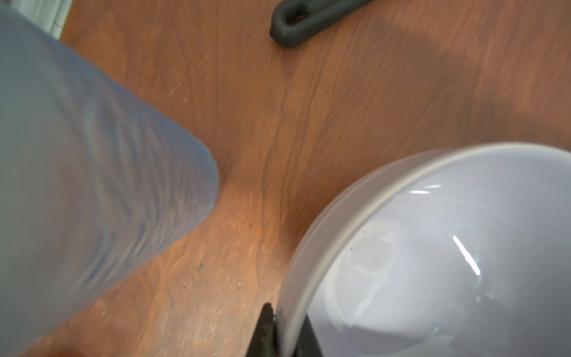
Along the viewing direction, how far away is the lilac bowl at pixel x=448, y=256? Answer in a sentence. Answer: The camera is 12.6 centimeters from the lilac bowl at pixel x=448, y=256.
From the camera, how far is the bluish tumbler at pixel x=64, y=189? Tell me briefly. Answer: Roughly 3.7 centimeters from the viewpoint.
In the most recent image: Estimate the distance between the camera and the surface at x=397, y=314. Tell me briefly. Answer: About 13.0 centimeters from the camera.
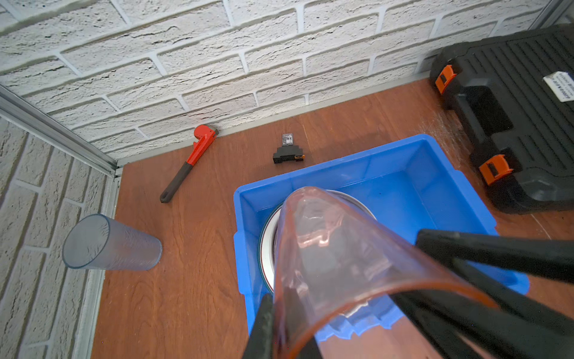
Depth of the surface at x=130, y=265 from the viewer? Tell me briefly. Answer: Around 38.3 centimeters.
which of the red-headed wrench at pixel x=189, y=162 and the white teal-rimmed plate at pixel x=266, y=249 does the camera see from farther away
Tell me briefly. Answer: It's the red-headed wrench.
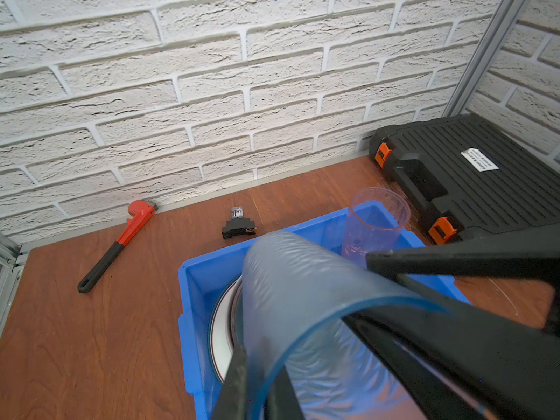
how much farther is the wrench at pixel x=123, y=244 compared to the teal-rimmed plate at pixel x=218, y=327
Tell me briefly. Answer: Depth difference is 13.0 centimeters.
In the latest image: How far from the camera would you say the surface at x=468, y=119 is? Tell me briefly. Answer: I'd estimate 64.8 centimeters.
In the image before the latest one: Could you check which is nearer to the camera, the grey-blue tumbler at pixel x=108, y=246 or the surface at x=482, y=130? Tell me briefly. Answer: That would be the grey-blue tumbler at pixel x=108, y=246.
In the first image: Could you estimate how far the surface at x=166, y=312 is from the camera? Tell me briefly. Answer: That's 14.9 centimeters.
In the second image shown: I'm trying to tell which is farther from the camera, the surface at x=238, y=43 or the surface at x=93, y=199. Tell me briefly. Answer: Looks like the surface at x=93, y=199.
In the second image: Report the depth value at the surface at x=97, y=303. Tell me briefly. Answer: Roughly 44.6 centimeters from the viewpoint.
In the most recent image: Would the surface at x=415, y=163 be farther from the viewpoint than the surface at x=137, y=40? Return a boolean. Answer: True
